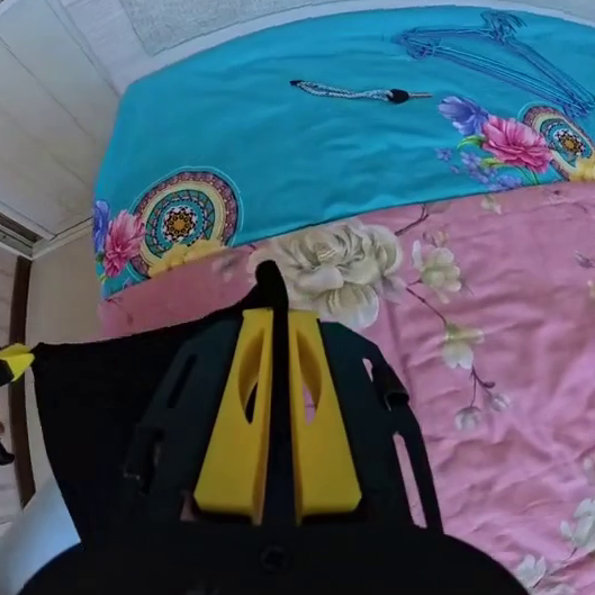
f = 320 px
### the point at (195, 421) or the point at (337, 277) nearer to camera
Use a full sentence.
The nearer to the camera, of the point at (195, 421) and the point at (337, 277), is the point at (195, 421).

### the point at (481, 276) or the point at (26, 259) nearer to camera
Use a full sentence.
The nearer to the camera, of the point at (481, 276) and the point at (26, 259), is the point at (481, 276).

### What's the depth of the point at (336, 70) in this frame? Measure in inches. Use a full sentence.
The point at (336, 70) appears at a camera distance of 18.9 inches.

### What's the depth of the point at (366, 35) in this frame? Measure in inches. Use a full sentence.
The scene depth at the point at (366, 35) is 19.6 inches.

### Judge whether the point at (174, 111) lies more than 40 inches away from the camera.
No

### how far away is the point at (481, 276) from the point at (174, 111)
Measure in inches. Use a full sentence.
The Euclidean distance from the point at (174, 111) to the point at (481, 276) measures 22.0 inches.

### If I drew a straight line from the point at (366, 35) to the point at (195, 421), how long would it be? Measure in inches. Use a full sentence.
Measured in 3D, the distance from the point at (366, 35) to the point at (195, 421) is 28.0 inches.

